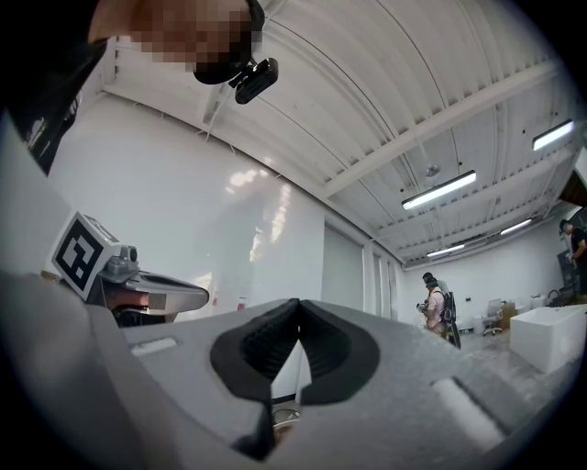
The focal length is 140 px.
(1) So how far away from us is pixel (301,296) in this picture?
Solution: 1.51 m
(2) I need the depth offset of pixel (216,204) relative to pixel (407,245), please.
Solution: -2.26 m
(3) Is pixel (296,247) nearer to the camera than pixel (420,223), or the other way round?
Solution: pixel (296,247)
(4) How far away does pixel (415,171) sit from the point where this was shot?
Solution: 1.53 m
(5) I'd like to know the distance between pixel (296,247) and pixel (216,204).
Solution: 1.02 m
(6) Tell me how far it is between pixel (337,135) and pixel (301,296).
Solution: 1.92 m
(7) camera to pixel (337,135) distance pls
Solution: 1.39 m
